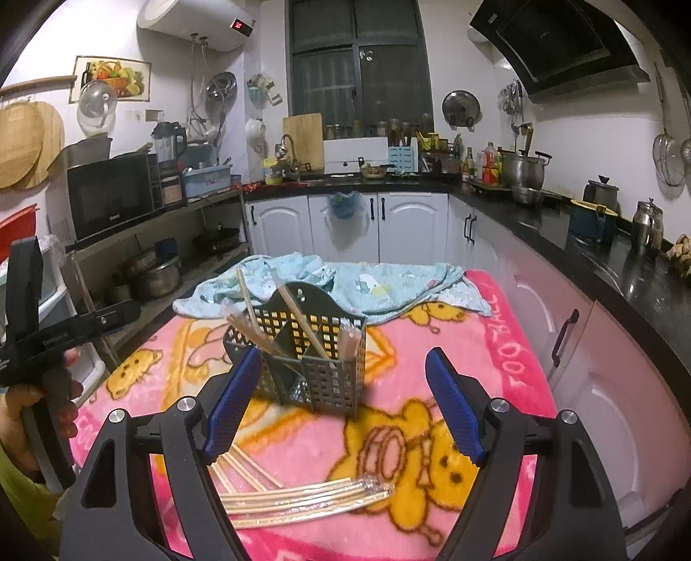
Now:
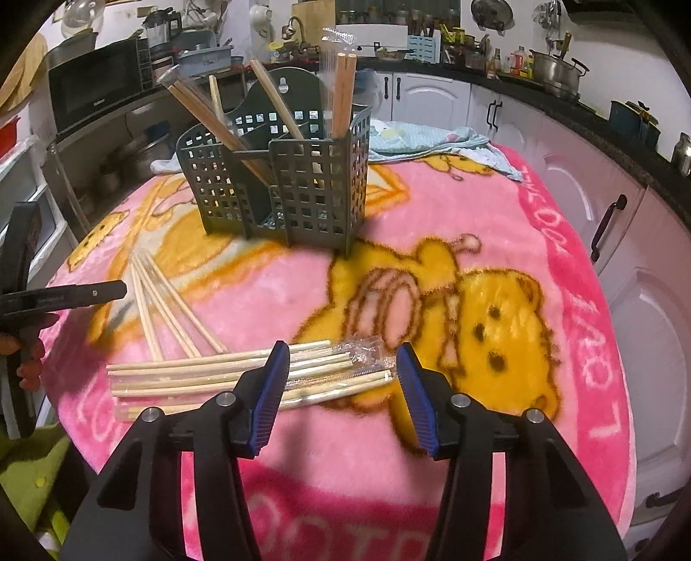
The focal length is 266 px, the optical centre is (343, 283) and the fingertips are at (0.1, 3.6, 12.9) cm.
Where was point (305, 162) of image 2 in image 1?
[326, 371]
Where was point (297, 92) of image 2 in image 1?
[311, 301]
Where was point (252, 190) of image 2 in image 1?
[283, 372]
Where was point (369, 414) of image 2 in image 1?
[376, 515]
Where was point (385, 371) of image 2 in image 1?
[384, 491]
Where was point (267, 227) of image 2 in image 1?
[296, 400]
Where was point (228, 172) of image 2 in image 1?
[267, 366]
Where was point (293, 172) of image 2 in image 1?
[317, 374]
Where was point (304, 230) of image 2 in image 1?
[324, 404]
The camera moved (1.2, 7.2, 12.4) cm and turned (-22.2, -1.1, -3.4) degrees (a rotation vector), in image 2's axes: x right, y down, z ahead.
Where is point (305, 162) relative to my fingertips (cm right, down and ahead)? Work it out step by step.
In image 1: (326, 371)
Lens distortion: too large to triangulate
Estimated depth ≈ 18.2 cm
Right of the camera ≈ -2.8 cm
Down from the camera ≈ -8.9 cm
From the fingertips = (right, down, depth) - fingertips = (-2.8, -8.9, 18.2) - (0.1, 3.6, 12.9) = (-2.9, -12.5, 5.3) cm
Between the fingers? no
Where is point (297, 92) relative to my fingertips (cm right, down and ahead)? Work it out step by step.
In image 1: (311, 301)
Lens distortion: too large to triangulate
Estimated depth ≈ 20.0 cm
Right of the camera ≈ -4.3 cm
Down from the camera ≈ -18.0 cm
From the fingertips = (right, down, depth) - fingertips = (-4.3, -18.0, 20.0) - (0.1, 3.6, 12.9) = (-4.4, -21.6, 7.1) cm
Between the fingers? no
